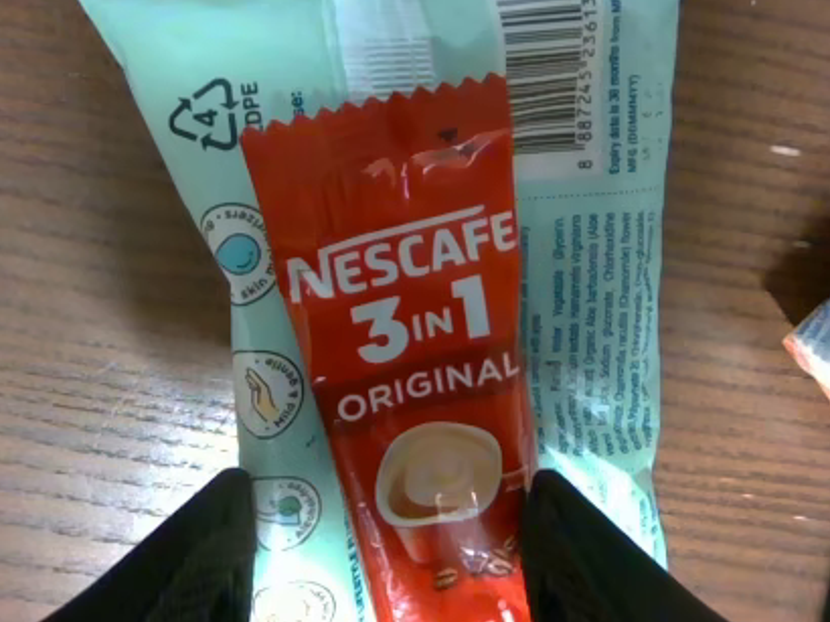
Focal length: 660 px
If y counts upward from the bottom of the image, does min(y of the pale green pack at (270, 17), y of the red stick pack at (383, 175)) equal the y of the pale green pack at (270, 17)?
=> no
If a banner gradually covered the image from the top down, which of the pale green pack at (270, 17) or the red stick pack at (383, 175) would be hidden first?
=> the pale green pack
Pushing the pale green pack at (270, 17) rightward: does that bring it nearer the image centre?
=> yes
